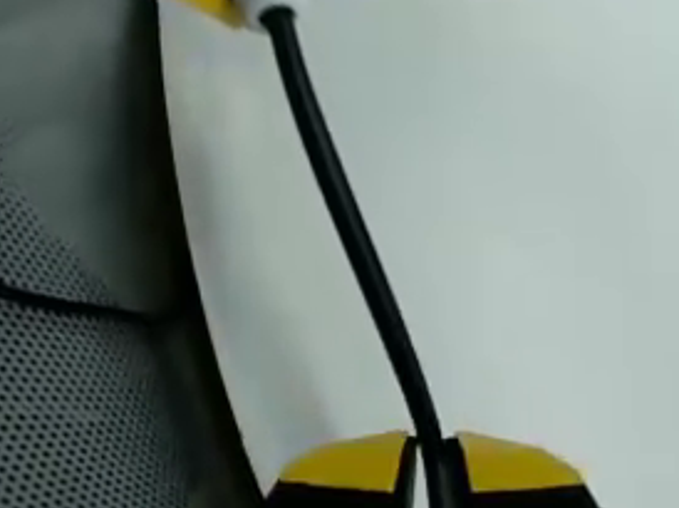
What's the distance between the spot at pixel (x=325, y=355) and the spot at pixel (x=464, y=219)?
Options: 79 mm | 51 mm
79 mm
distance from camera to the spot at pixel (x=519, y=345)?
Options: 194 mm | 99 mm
194 mm
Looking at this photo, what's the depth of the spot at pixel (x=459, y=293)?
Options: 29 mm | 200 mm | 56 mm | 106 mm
200 mm
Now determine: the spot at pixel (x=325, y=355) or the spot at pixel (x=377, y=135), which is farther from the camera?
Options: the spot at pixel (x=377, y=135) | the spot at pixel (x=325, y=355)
the spot at pixel (x=377, y=135)
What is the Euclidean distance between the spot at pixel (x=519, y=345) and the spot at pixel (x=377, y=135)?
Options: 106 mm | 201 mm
106 mm
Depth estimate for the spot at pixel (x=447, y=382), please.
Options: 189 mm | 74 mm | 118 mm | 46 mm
189 mm
